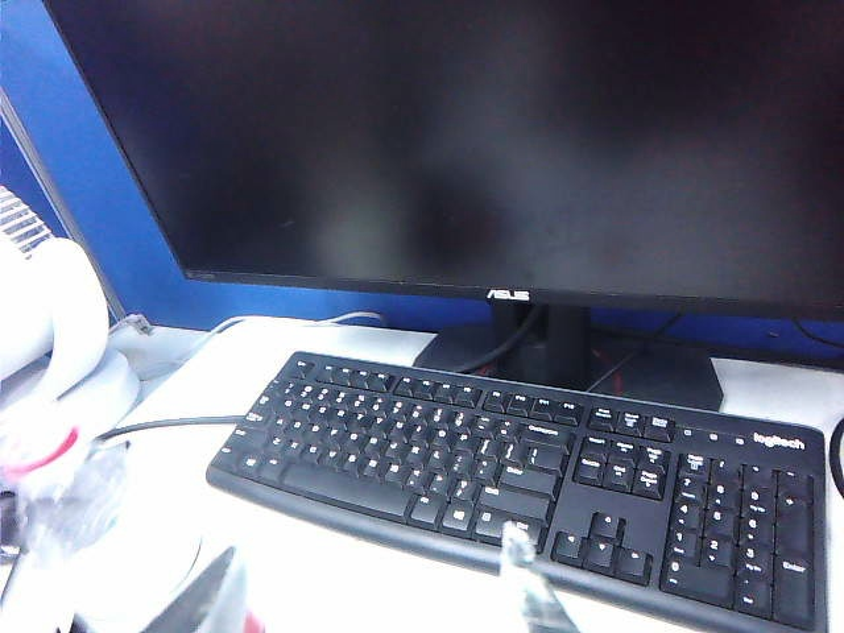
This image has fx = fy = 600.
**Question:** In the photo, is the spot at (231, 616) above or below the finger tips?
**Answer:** below

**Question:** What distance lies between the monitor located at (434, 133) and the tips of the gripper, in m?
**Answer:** 0.300 m

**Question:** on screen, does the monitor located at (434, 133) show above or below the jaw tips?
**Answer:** above

